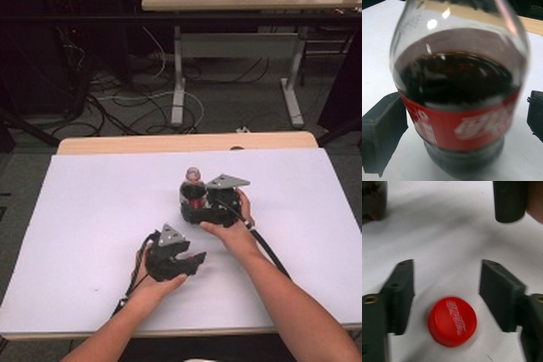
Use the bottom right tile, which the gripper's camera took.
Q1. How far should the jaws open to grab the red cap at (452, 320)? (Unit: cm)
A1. 3.1 centimeters.

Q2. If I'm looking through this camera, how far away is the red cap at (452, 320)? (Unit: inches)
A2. 4.2 inches.

